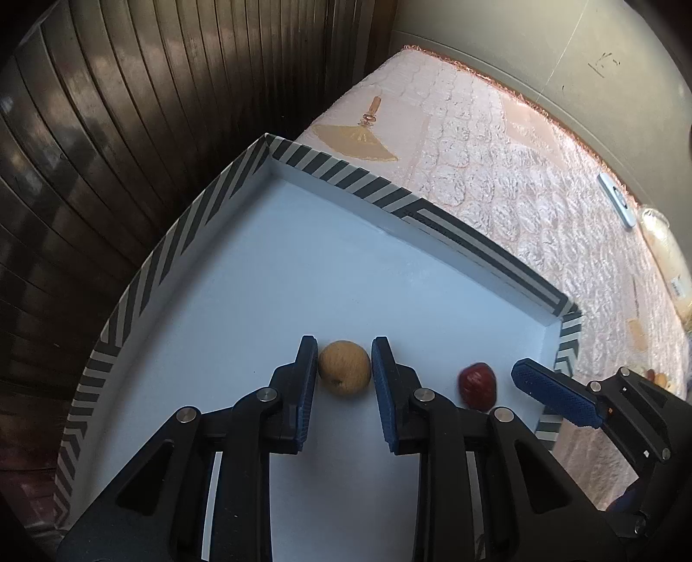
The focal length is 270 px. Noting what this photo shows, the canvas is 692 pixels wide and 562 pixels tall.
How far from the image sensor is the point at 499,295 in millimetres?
150

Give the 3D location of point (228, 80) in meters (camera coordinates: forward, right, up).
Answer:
(0.202, -0.121, 0.214)

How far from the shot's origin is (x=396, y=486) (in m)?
0.106

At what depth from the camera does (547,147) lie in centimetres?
24.2

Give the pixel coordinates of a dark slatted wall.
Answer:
(108, 130)

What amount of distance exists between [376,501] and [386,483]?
0.012m

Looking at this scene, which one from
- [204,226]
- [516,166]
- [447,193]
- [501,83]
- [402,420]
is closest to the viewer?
[402,420]

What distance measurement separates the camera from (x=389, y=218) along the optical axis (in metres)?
0.148

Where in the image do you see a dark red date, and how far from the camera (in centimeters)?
[477, 386], 11.3 centimeters

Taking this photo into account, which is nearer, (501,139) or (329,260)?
(329,260)

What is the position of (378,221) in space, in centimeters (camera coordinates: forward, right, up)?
(15.4, 2.1, 3.6)

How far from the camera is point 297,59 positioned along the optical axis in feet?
0.937

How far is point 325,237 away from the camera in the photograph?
153mm

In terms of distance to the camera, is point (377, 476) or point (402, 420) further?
point (377, 476)

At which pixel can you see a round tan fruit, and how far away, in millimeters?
(345, 368), 112 millimeters

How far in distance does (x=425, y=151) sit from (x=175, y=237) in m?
0.194

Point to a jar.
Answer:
(666, 247)

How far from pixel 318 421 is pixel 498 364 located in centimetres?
10.8

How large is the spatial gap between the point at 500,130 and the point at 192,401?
37.4 cm

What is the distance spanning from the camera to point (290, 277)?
0.142 meters

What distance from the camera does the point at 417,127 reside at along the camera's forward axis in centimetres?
20.9
